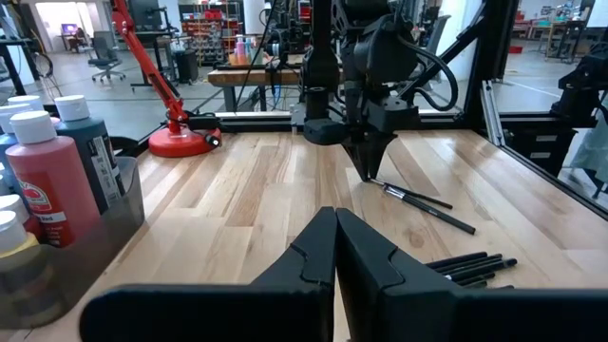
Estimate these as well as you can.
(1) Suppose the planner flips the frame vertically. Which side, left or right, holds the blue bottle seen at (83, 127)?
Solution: left
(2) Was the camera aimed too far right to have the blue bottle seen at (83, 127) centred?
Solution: yes
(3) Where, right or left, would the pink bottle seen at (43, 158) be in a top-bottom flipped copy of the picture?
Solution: left
